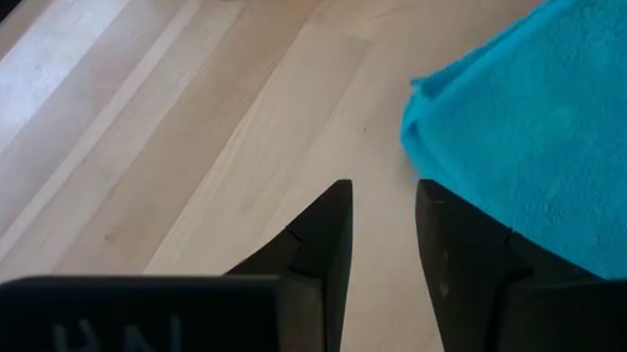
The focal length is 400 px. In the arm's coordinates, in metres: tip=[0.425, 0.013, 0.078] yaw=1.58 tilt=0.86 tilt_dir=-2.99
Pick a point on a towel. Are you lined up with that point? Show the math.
Towel: pixel (570, 128)
Going straight down, the gripper lands at: (401, 261)
Gap right in the picture ≈ 0.079 m
Gap up in the picture ≈ 0.052 m
Picture right, in the arm's axes = (cos(yaw), sin(yaw)) = (cos(1.58), sin(1.58)) = (-0.009, 1.000)
Picture up, in the arm's axes = (-sin(yaw), cos(yaw)) = (-1.000, -0.009)
Move = gap right · picture right + gap up · picture up = 0.079 · (-0.009, 1.000) + 0.052 · (-1.000, -0.009) = (-0.053, 0.079) m
New position = tip + move = (0.425, 0.013) + (-0.053, 0.079) = (0.372, 0.092) m
Distance to move = √((-0.053)² + 0.079²) = 0.095 m
Lined up (within 0.02 m)? 0.095 ≥ 0.02, so no
